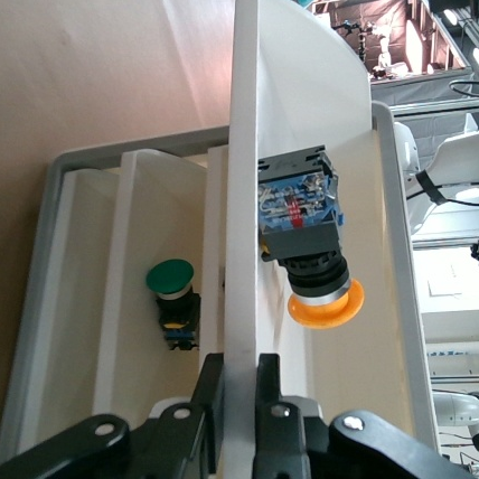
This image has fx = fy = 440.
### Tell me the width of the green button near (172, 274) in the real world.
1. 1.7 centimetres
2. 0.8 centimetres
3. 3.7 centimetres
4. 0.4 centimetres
3

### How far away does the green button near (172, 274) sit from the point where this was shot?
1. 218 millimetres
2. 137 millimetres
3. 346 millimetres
3

